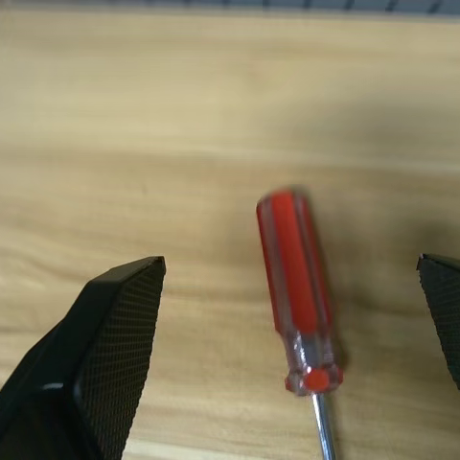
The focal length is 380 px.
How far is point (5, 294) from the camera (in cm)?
18.5
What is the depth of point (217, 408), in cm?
15.8
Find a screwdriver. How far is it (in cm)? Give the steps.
Location: (297, 302)
Edges: (277, 330), (331, 320)
Apparent size = sqrt((331 - 277)**2 + (330 - 320)**2) = 55 px
True size ~ 2.2 cm
Distance = focal length * true size / apparent size = 380 * 2.2 / 55 = 15.2 cm
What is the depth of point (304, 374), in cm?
14.6
